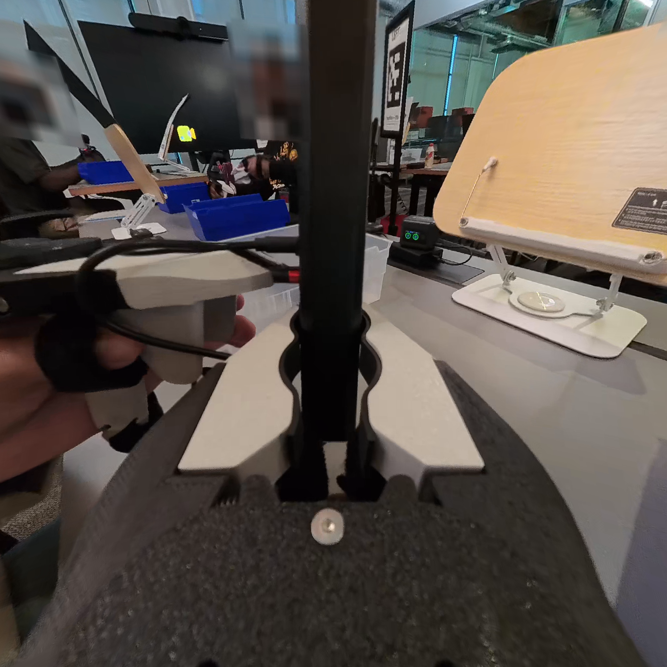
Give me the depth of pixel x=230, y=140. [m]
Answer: 3.343 m
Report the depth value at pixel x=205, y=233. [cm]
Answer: 83.5 cm
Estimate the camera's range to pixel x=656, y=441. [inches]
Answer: 9.8 in
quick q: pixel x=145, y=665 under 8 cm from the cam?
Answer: yes
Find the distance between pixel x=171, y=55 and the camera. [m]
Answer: 2.760 m
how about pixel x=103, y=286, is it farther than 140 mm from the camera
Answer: no
